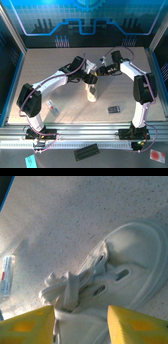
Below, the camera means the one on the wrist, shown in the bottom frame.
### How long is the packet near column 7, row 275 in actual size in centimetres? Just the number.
12.5

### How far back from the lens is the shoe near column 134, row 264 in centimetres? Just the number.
14.3

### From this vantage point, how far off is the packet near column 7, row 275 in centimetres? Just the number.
40.9

